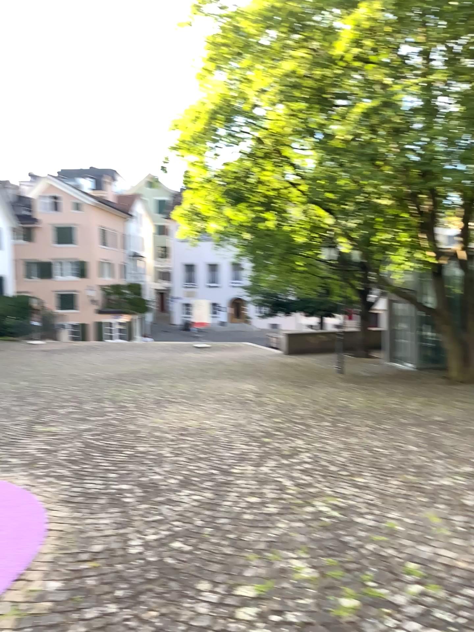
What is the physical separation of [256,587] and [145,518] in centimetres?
116

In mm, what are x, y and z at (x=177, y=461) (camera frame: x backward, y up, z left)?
(-4758, -1384, 528)

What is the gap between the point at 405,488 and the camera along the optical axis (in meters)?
3.81

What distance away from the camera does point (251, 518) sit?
10.9 feet

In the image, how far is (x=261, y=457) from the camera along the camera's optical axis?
480 cm

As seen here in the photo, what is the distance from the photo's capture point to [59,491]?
13.3 feet

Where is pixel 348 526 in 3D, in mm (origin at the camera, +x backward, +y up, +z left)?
(-3172, -1311, -678)

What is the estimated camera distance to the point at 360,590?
8.02 feet

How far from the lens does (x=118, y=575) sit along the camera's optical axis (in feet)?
8.77

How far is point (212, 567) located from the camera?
270 centimetres

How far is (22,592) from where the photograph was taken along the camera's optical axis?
2.54 m

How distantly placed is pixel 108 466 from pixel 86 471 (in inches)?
8.2

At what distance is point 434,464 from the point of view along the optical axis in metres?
4.42

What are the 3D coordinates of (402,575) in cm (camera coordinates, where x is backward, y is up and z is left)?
(-256, -130, -81)
